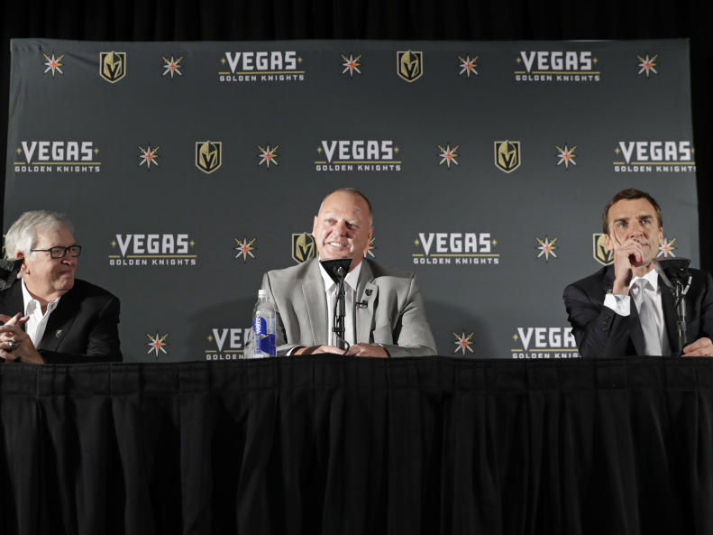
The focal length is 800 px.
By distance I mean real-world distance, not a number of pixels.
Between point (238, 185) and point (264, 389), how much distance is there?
2.16m

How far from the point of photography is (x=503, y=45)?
3671 millimetres

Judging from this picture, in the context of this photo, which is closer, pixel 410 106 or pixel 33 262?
pixel 33 262

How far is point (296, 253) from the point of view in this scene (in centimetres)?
352

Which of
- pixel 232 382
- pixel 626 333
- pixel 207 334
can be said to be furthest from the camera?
pixel 207 334

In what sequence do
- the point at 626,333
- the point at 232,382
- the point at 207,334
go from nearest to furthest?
the point at 232,382 → the point at 626,333 → the point at 207,334

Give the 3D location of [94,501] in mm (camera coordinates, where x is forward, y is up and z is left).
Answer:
(1470, -430, 483)

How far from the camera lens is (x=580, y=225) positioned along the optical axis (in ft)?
11.7

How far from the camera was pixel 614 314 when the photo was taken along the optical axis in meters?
2.82

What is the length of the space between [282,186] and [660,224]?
5.26 ft

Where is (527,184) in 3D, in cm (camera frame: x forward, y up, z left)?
(359, 37, -77)

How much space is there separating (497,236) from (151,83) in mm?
1708

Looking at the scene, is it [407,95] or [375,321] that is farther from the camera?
[407,95]

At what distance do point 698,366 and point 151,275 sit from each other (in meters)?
2.49

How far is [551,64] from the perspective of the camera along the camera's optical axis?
12.0 ft

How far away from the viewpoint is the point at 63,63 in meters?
3.63

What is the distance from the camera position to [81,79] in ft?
11.9

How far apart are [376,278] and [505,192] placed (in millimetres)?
903

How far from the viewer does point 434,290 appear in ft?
11.6

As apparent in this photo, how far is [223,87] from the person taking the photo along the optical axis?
143 inches

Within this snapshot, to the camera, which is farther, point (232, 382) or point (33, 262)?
point (33, 262)

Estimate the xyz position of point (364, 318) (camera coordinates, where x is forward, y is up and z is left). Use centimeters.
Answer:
(291, -19, -3)

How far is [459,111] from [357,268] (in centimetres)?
105
